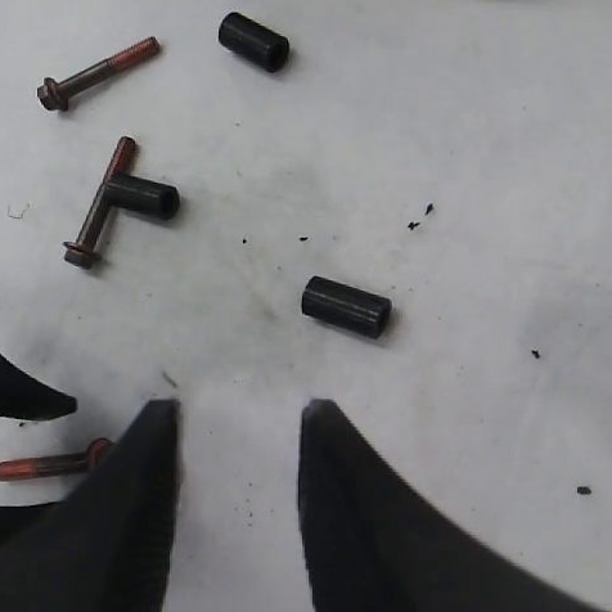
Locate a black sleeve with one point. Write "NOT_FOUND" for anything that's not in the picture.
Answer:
346,306
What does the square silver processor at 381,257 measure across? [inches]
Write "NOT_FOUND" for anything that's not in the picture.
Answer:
NOT_FOUND
